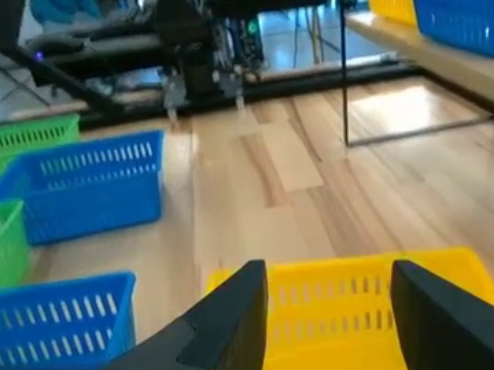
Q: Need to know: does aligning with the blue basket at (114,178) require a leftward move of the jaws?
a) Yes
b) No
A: a
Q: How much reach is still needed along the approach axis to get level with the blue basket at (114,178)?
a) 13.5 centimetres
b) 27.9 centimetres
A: b
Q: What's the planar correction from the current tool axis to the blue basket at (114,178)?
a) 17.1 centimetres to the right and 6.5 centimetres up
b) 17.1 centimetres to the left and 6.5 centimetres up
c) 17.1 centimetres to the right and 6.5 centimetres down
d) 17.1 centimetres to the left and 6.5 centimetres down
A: d
